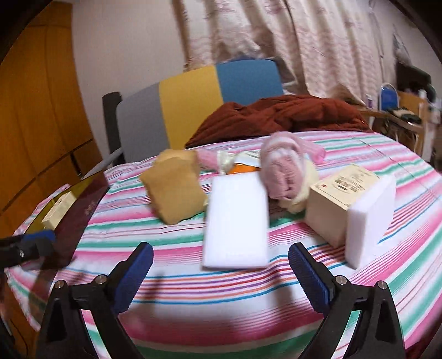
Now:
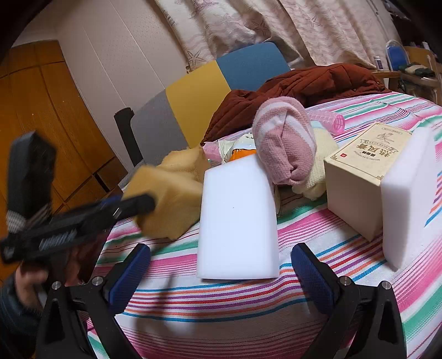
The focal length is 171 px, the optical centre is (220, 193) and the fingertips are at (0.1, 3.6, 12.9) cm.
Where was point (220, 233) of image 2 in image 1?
[226, 231]
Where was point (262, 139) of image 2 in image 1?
[269, 163]
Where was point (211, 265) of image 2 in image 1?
[215, 256]
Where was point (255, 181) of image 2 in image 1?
[256, 194]
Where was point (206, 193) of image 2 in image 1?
[214, 198]
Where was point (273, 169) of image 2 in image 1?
[273, 187]
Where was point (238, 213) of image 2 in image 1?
[242, 217]
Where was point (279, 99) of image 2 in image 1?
[287, 133]
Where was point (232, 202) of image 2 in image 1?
[237, 208]
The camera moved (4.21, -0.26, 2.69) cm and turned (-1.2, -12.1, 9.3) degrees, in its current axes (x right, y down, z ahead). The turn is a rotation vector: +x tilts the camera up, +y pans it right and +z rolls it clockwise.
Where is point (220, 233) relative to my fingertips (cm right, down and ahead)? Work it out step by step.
In image 1: (226, 231)
Lens distortion: small
With the camera's turn undone = (226, 231) rotated by (1.2, 12.1, -9.3) degrees = (269, 224)
Parallax in x = 269 - 220 = 49 px
Pixels from centre = 269 - 220 = 49 px
Depth = (focal length * move right - pixels from centre * move ahead) / parallax = (171 * 4.21 - 49 * 2.69) / 49 = (719.91 - 131.81) / 49 = 588.1 / 49 = 12.0 cm
Right of the camera = (x - centre x) * depth / focal length = (220 - 220) * 12.0 / 171 = 0.0 cm
Down from the camera = (y - centre y) * depth / focal length = (233 - 193) * 12.0 / 171 = 2.8 cm
From the fingertips = (right, down, depth) - fingertips = (0.0, 2.8, 12.0) - (0.1, 3.6, 12.9) = (-0.1, -0.8, -0.9) cm
If I closed now, would that point be between the fingertips? yes
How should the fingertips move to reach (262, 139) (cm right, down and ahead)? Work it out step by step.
In image 1: (269, 163)
Lens distortion: small
With the camera's turn undone = (269, 163) rotated by (1.2, 12.1, -9.3) degrees = (305, 145)
Parallax in x = 305 - 262 = 43 px
Pixels from centre = 305 - 220 = 85 px
Depth = (focal length * move right - pixels from centre * move ahead) / parallax = (171 * 4.21 - 85 * 2.69) / 43 = (719.91 - 228.65) / 43 = 491.26 / 43 = 11.4 cm
Right of the camera ~ 3.0 cm
Down from the camera ~ -3.9 cm
From the fingertips = (right, down, depth) - fingertips = (3.0, -3.9, 11.4) - (0.1, 3.6, 12.9) = (2.9, -7.5, -1.5) cm
If I closed now, would that point be between the fingertips? no
